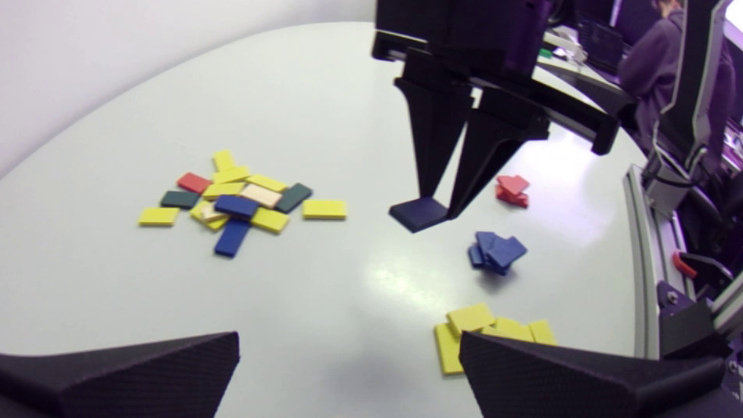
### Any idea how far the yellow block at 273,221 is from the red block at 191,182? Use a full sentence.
Between the yellow block at 273,221 and the red block at 191,182, the distance is 11.9 centimeters.

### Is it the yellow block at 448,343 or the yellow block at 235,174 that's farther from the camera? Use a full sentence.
Between the yellow block at 448,343 and the yellow block at 235,174, the one lying at greater depth is the yellow block at 235,174.

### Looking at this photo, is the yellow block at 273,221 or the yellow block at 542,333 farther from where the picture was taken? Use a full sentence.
Between the yellow block at 542,333 and the yellow block at 273,221, the one that lies farther from the camera is the yellow block at 273,221.

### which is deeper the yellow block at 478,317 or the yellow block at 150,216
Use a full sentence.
Of the two, the yellow block at 478,317 and the yellow block at 150,216, the farther is the yellow block at 150,216.

